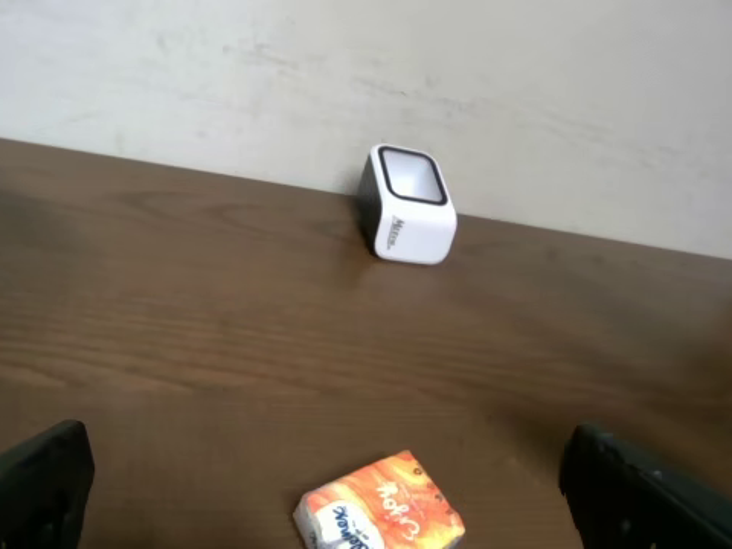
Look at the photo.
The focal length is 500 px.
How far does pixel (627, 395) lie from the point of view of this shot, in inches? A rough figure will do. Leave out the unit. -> 18
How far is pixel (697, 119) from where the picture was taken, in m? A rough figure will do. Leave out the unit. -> 0.71
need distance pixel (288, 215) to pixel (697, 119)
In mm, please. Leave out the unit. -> 577
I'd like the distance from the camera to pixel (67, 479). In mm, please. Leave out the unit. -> 84
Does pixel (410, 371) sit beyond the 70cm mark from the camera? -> No
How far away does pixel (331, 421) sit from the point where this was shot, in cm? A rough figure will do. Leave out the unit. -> 32
